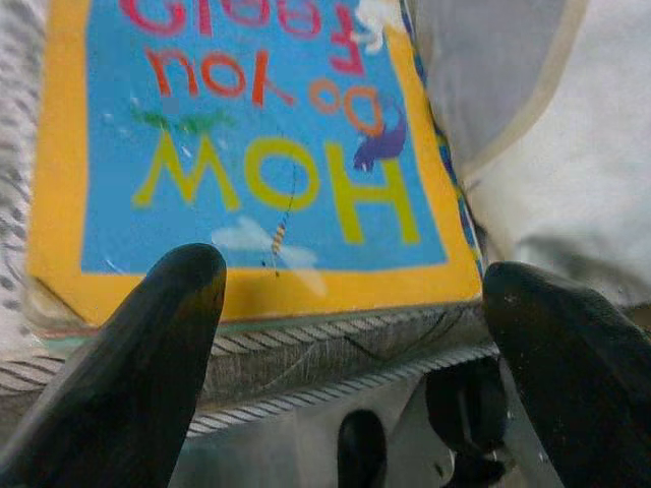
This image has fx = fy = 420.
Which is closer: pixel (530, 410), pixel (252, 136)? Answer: pixel (530, 410)
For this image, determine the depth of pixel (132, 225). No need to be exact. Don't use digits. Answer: fourteen centimetres
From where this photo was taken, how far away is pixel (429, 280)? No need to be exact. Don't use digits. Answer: eighteen centimetres
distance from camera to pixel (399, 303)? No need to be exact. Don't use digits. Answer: seventeen centimetres
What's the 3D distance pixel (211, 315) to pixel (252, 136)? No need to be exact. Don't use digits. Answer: nine centimetres
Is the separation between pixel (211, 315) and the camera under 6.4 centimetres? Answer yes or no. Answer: no
